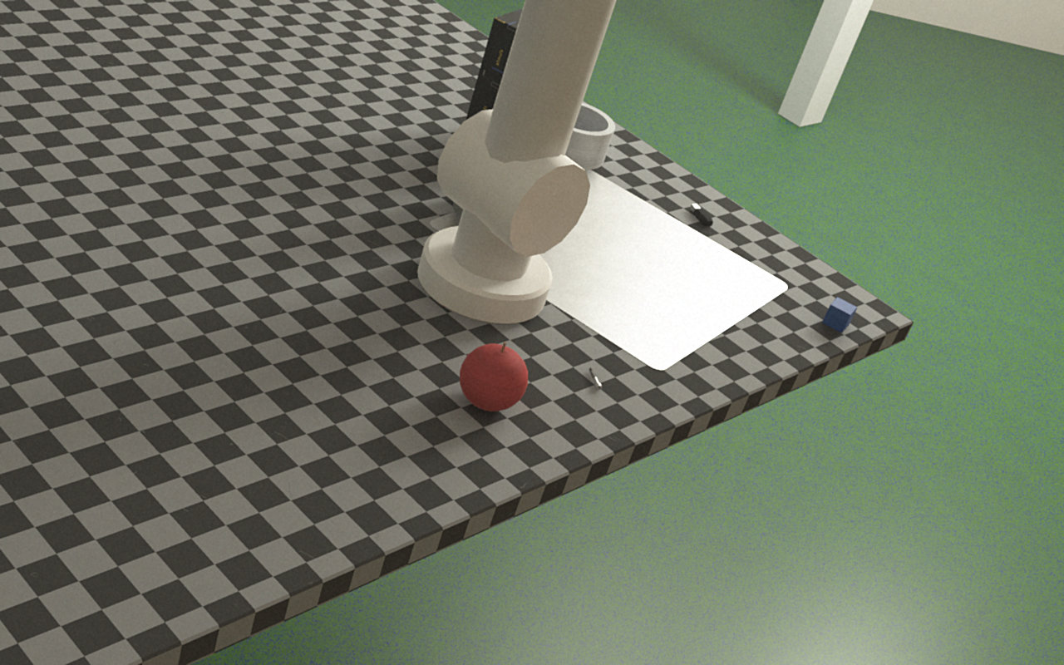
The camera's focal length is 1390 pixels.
[request] Of the two, the surface at column 6, row 163 and the surface at column 587, row 130, which is closest to the camera?
[reply] the surface at column 6, row 163
[request] From the camera's point of view, is the plug @ column 701, row 215 or the surface at column 643, row 130 farther away?
[reply] the surface at column 643, row 130
[request] Tell me the distance from the camera to the cube @ column 839, row 315.
[reply] 1.54m
[request] In this photo, does the surface at column 524, row 223 lie less than 0.7m from the point the shot was taken from?
[reply] no
[request] What's the distance from my viewpoint to the surface at column 304, row 618?
[reply] 1.85m
[request] Is the surface at column 593, row 99 nearer to the camera than the surface at column 550, row 114, or the other way round?
[reply] the surface at column 550, row 114
